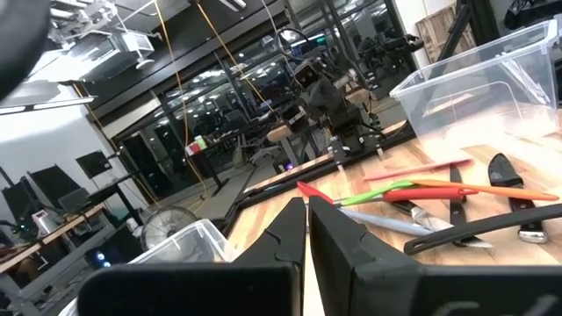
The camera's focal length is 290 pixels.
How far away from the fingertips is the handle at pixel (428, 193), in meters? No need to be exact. approximately 0.36 m
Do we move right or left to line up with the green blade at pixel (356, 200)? right
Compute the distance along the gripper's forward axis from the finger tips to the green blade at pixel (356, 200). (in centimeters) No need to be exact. approximately 36 cm
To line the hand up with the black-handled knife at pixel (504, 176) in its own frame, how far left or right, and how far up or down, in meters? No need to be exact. right: 0.29 m and down: 0.10 m
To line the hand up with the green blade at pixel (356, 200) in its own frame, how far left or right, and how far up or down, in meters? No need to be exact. right: 0.12 m and down: 0.18 m
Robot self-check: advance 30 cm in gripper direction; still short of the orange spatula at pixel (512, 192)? no
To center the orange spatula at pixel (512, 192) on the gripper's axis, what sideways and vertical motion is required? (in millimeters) right: 262 mm and down: 94 mm
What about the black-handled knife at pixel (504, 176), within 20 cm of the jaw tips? no
